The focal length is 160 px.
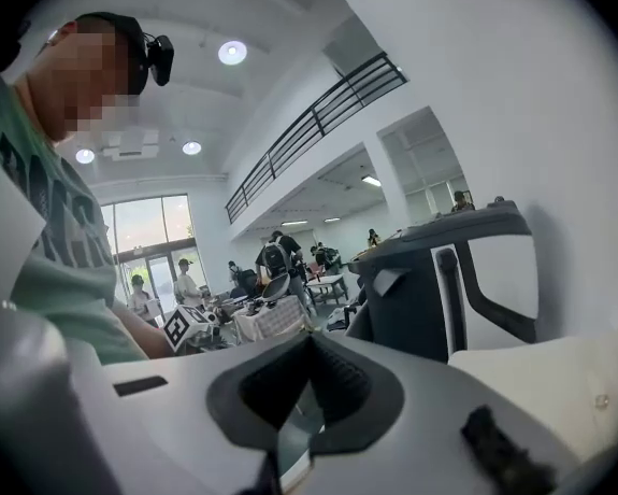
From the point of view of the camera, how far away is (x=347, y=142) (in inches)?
86.19

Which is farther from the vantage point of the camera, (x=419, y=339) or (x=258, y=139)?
(x=258, y=139)

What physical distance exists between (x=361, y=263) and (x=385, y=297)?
0.516ft

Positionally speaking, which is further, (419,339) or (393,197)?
(393,197)

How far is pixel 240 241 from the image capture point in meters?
5.412

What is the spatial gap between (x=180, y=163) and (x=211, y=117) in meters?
1.912

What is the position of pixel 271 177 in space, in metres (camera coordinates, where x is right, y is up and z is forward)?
(-0.911, 1.707, 3.745)

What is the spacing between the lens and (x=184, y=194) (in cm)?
458.1

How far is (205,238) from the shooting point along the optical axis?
15.632 feet

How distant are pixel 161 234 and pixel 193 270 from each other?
1573 millimetres

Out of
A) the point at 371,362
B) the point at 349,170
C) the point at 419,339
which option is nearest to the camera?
the point at 371,362

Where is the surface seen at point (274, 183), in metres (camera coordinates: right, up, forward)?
(-0.787, 1.465, 3.570)

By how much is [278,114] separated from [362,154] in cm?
229.9

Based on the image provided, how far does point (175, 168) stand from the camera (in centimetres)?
405.9

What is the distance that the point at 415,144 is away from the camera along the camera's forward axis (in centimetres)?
233.7

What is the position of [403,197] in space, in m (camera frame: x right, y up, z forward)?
(1.190, 0.639, 1.848)

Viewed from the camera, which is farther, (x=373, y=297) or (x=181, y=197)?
(x=181, y=197)

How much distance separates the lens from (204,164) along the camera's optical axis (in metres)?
4.479

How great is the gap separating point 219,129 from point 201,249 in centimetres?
349.7

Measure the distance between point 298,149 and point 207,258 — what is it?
13.590ft

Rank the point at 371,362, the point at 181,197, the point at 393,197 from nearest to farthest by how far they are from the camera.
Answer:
1. the point at 371,362
2. the point at 393,197
3. the point at 181,197

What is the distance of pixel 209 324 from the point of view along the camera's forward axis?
303mm

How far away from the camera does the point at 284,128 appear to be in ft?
10.587
